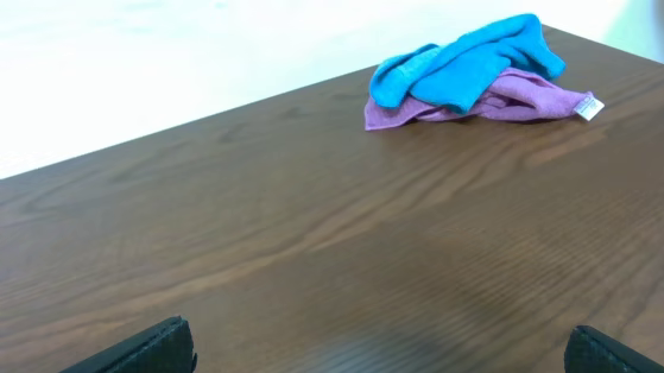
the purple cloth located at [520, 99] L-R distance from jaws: 6 inches to the right.
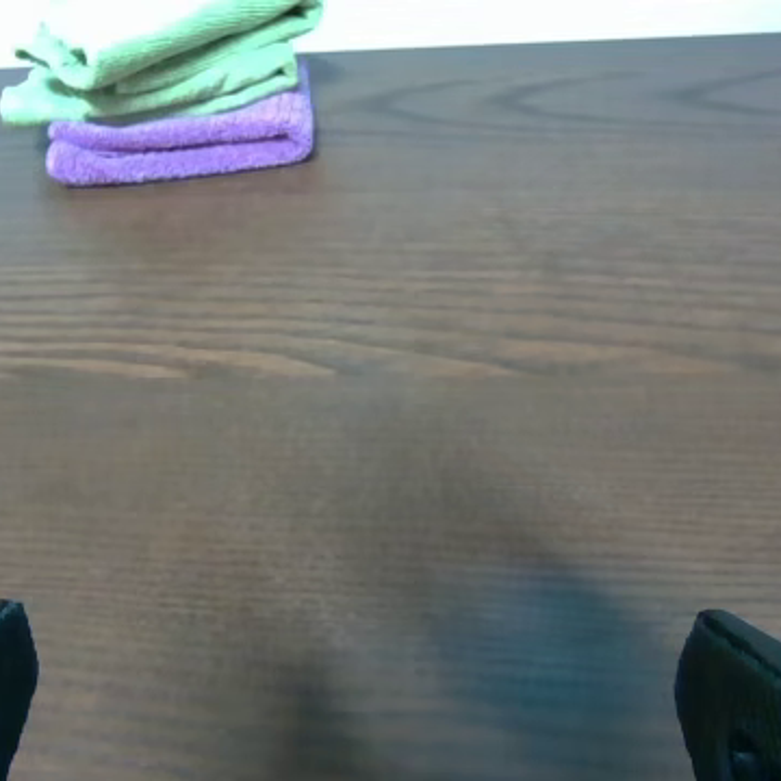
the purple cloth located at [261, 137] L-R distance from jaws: 2 inches to the left.
